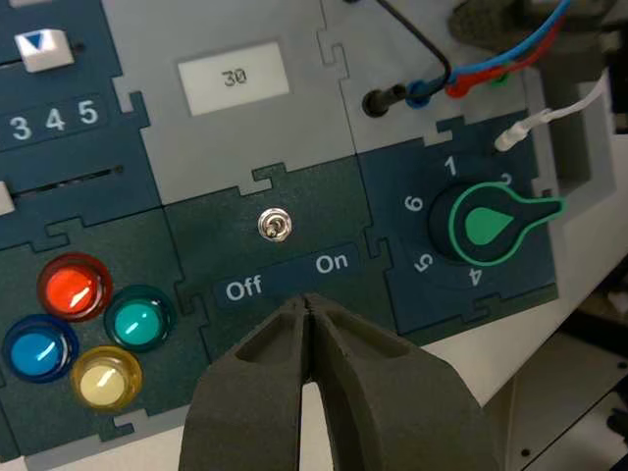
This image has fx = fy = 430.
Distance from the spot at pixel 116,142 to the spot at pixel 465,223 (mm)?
168 millimeters

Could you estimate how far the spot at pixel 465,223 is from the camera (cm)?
21.0 centimeters

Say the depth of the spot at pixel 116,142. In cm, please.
18.7 centimeters

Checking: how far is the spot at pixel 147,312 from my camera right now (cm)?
19.1 centimeters

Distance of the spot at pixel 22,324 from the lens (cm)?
18.2 centimeters

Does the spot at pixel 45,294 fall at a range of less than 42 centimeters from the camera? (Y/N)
Y

